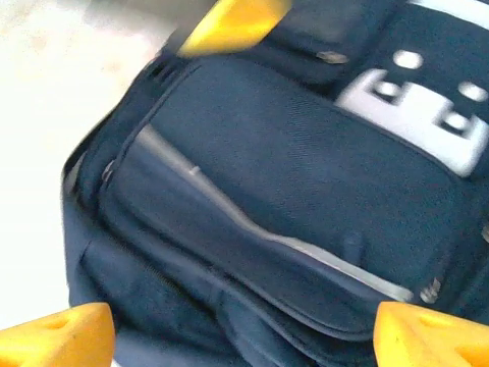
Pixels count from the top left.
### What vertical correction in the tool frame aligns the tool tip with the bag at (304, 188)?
Down 6.1 centimeters.

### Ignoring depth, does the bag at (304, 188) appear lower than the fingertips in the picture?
No.

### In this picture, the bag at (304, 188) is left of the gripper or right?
Right.

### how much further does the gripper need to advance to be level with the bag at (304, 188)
18.0 centimeters.

